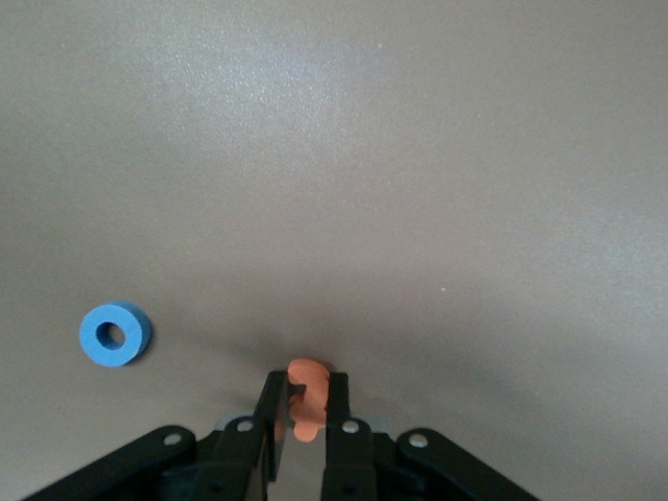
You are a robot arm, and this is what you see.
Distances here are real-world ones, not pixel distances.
**Question:** Quick check: how far is the spot at pixel (328, 399) from the spot at pixel (500, 331)? Reply in plain English.
**Answer:** About 2.9 in, straight-line.

**Question:** Quick check: how far is the spot at pixel (113, 257) from the spot at pixel (87, 326)? Reply in plain English.
**Answer:** About 1.1 in, straight-line.

**Question:** Quick check: how far is the spot at pixel (419, 484) from the spot at pixel (379, 248)? Reply in plain English.
**Answer:** About 3.2 in, straight-line.

**Question:** How far does the camera sit from the spot at pixel (87, 326)? Reply in plain English.
**Answer:** The spot at pixel (87, 326) sits about 6.1 in away.

**Question:** From the camera, how far is the spot at pixel (500, 331)? Reply in plain English.
**Answer:** It's about 6.3 in away.

**Question:** I'm trying to figure out if the spot at pixel (328, 399) or the spot at pixel (113, 257) is closer to the camera. Which? Reply in plain English.
**Answer:** The spot at pixel (328, 399) is the nearer one.

**Question:** distance camera the spot at pixel (172, 23)
Reply in plain English.
**Answer:** I'd say 6.0 in.

